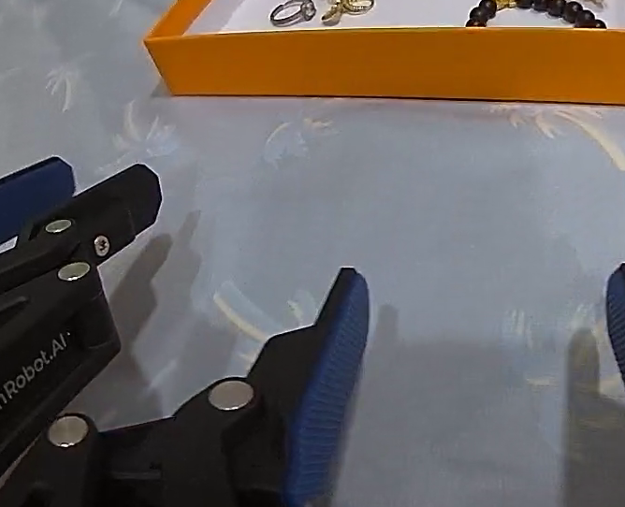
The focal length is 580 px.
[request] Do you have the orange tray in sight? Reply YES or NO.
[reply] YES
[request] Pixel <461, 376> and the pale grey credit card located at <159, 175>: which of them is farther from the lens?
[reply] no pale grey credit card visible
